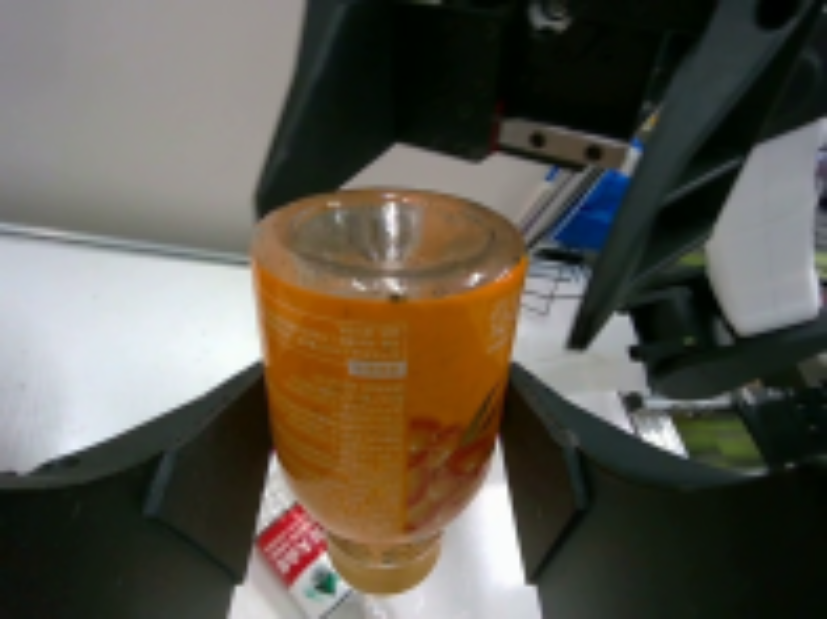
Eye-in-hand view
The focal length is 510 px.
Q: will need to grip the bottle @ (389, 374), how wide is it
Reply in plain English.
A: Maybe 0.056m.
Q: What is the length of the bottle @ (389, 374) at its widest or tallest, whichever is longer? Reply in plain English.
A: About 0.123m.
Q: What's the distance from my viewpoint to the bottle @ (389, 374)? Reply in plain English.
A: 0.102m, roughly.
